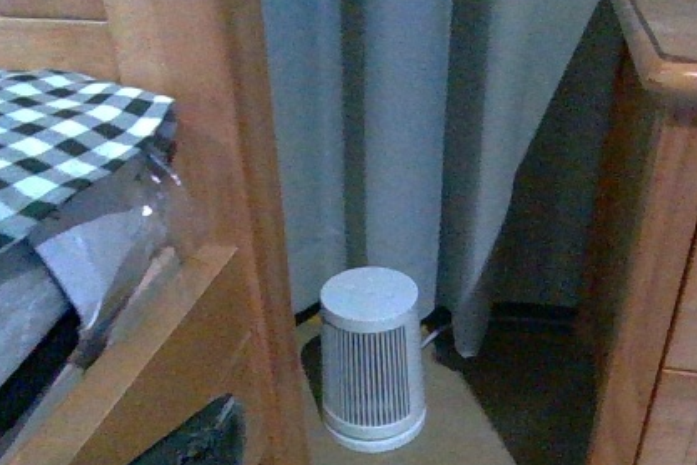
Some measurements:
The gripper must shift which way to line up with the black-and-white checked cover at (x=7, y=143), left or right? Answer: Left, as far as I can tell.
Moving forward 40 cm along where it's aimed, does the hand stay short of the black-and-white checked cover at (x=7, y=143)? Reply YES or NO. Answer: NO
